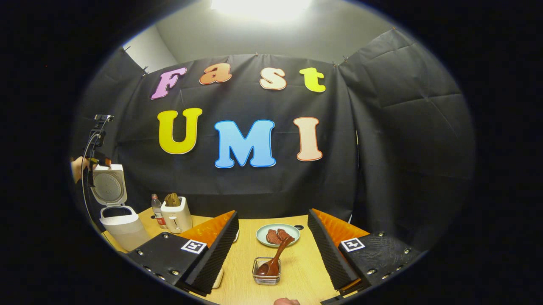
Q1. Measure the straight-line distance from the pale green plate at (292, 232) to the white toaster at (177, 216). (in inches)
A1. Just about 21.3 inches.

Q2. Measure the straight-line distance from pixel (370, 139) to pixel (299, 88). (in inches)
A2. Just about 24.0 inches.

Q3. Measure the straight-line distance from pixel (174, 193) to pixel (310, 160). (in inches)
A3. Just about 31.9 inches.

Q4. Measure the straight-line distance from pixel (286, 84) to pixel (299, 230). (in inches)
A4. Just about 39.6 inches.

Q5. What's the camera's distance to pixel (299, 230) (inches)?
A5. Somewhere near 22.3 inches.

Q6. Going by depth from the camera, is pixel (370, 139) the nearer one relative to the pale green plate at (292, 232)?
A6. No.

